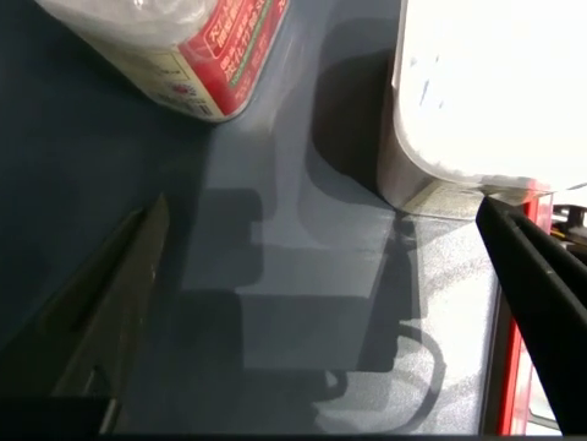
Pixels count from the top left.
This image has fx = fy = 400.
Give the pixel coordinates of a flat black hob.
can't see any flat black hob

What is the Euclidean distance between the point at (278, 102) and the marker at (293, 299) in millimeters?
no marker visible

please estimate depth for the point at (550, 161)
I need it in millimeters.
98 millimeters

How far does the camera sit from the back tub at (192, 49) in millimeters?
127 millimeters

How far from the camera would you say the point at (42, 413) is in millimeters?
63 millimeters

